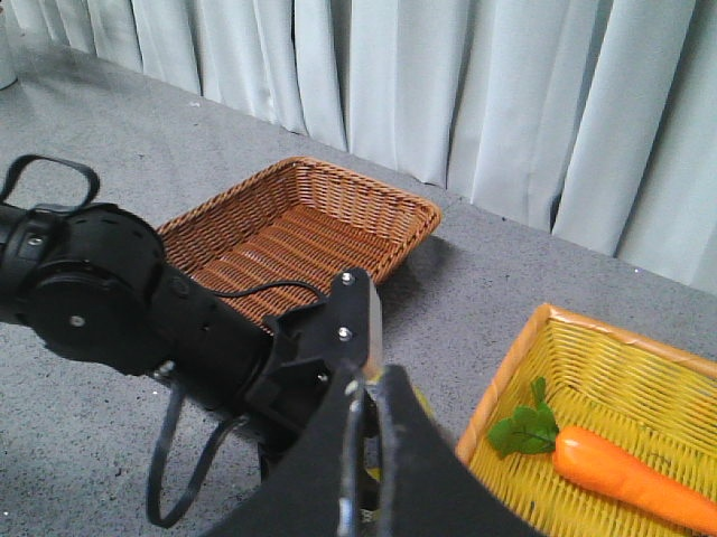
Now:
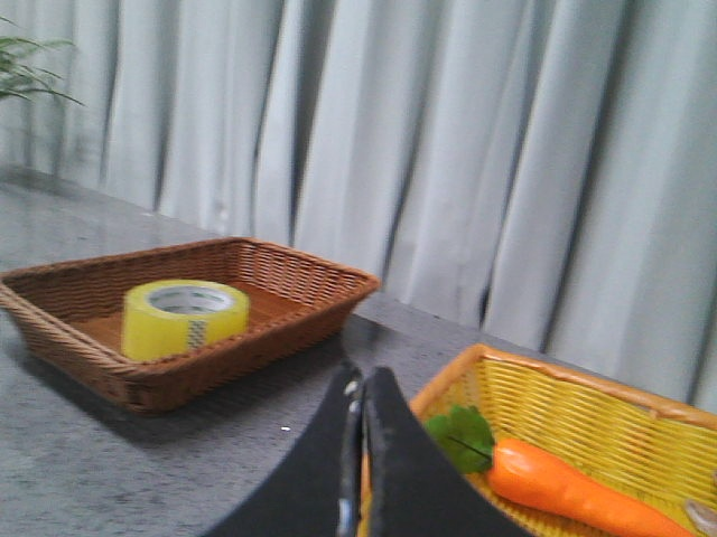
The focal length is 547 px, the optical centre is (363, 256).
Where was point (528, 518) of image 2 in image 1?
[587, 497]
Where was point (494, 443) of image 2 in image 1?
[558, 431]
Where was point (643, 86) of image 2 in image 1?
out of view
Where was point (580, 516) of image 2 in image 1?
[638, 504]
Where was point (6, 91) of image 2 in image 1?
out of view
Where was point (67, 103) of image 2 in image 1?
out of view
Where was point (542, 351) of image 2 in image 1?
[615, 255]
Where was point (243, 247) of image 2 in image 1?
[299, 169]
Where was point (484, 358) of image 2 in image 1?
[551, 320]
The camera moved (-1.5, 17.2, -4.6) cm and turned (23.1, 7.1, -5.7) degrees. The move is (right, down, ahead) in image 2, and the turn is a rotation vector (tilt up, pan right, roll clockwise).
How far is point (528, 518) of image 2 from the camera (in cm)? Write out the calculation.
In image 1: (587, 497)
Lens distortion: small
Without the rotation = (587, 497) rotated by (-23.1, -7.1, 5.7) degrees = (527, 844)
Shift in y = 844 − 518 = 326 px
Pixels from centre = 844 − 256 = 588 px
Depth = (focal length × move down − pixels from centre × move ahead) / shift = (547 × 17.2 − 588 × (-4.6)) / 326 = (9408.4 − (-2704.8)) / 326 = 12113.2 / 326 = 37.2 cm
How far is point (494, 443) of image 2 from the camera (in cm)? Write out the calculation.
In image 1: (558, 431)
Lens distortion: small
Without the rotation = (558, 431) rotated by (-23.1, -7.1, 5.7) degrees = (489, 736)
Shift in y = 736 − 443 = 293 px
Pixels from centre = 736 − 256 = 480 px
Depth = (focal length × move down − pixels from centre × move ahead) / shift = (547 × 17.2 − 480 × (-4.6)) / 293 = (9408.4 − (-2208)) / 293 = 11616.4 / 293 = 39.6 cm
